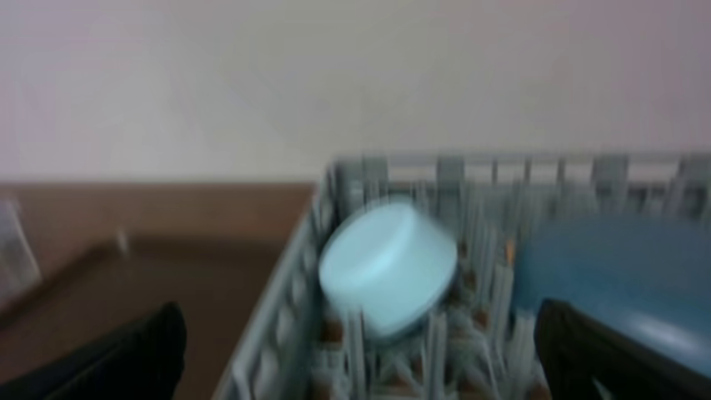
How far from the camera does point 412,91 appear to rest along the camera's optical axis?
56.0 centimetres

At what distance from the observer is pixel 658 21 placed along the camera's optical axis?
1.558ft

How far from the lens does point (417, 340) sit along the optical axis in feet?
0.974

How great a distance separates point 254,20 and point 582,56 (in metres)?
0.481

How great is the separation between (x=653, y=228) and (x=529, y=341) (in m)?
0.156

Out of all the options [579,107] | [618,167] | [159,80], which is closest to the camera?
[618,167]

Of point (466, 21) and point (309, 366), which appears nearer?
point (309, 366)

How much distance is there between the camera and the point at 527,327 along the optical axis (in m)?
0.211

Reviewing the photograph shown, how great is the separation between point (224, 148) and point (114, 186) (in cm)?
24.0

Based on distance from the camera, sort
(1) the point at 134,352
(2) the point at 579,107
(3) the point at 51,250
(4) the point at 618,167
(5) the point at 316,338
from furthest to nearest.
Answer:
(2) the point at 579,107, (3) the point at 51,250, (4) the point at 618,167, (5) the point at 316,338, (1) the point at 134,352

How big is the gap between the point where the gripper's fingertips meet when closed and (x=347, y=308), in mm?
175

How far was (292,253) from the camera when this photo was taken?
0.914 ft

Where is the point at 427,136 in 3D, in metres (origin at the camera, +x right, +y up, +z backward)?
(0.122, 0.101, -0.587)

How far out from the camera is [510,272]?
251 millimetres

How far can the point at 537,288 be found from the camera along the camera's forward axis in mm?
248

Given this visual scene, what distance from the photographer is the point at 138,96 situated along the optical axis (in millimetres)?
631

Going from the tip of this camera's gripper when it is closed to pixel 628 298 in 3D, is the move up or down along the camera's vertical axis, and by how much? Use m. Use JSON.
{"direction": "down", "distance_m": 0.024}

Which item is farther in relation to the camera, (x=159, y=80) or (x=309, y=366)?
(x=159, y=80)

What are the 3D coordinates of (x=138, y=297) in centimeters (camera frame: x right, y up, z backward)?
(-23.3, -10.8, -39.0)

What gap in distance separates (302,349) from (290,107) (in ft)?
1.391

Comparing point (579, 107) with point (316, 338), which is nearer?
point (316, 338)

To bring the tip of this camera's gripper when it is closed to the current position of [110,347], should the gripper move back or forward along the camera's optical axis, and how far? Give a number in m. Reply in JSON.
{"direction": "back", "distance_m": 0.023}

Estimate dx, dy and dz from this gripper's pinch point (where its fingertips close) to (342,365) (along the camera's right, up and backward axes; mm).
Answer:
(-7, -97, -189)

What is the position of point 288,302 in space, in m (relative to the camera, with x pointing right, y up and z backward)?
(-0.047, -0.077, -0.264)

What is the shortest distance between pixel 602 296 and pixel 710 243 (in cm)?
11.3

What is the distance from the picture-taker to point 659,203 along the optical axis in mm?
433

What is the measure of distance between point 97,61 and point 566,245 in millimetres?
743
